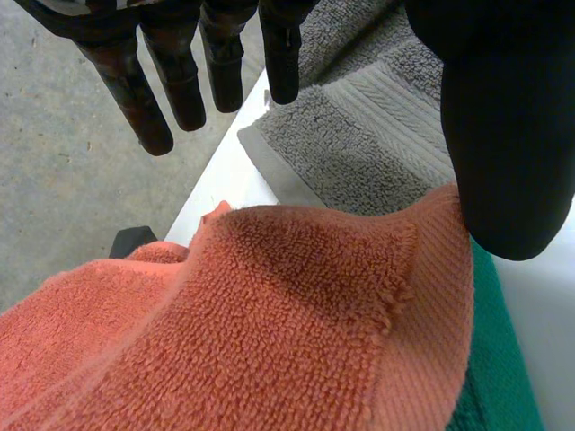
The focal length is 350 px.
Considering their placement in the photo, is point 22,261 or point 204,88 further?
point 204,88

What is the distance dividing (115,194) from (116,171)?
3.3 cm

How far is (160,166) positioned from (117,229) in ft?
0.361

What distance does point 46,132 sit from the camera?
448 millimetres

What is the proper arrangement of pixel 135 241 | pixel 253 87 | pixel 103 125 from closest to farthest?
pixel 135 241 → pixel 103 125 → pixel 253 87

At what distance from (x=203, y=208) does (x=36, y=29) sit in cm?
30.0

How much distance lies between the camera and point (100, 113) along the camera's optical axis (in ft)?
1.562

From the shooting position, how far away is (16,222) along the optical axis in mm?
444

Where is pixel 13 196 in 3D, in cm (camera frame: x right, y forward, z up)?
(-34.6, 44.0, 2.8)

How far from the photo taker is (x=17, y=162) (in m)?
0.438

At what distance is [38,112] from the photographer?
44.2 cm

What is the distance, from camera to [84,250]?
48.6 cm

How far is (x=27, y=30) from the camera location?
42.7 centimetres

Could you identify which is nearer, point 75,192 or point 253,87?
point 75,192

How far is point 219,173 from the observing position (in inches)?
18.78

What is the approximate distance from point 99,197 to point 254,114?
245mm

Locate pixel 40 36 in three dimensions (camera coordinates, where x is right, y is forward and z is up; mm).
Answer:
(-307, 434, 227)
